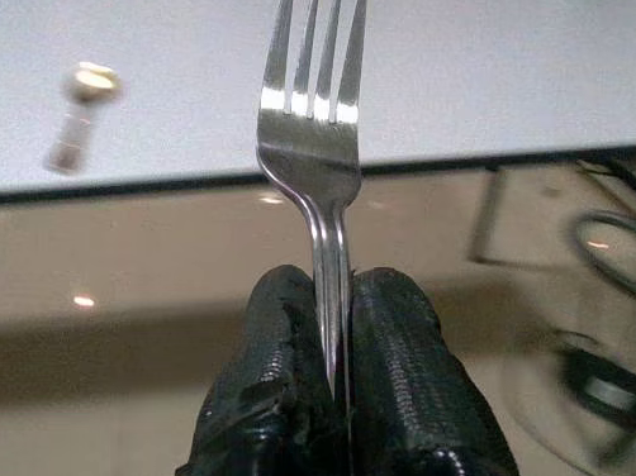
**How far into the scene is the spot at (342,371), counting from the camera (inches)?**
It's 3.1 inches away.

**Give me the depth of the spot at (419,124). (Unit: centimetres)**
42.9 centimetres from the camera.

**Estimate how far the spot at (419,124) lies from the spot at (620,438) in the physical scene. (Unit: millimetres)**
About 795 millimetres, straight-line.

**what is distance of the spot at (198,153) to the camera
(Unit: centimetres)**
Somewhere near 38.5 centimetres.

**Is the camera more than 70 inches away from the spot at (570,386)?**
Nope

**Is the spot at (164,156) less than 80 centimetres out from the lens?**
Yep

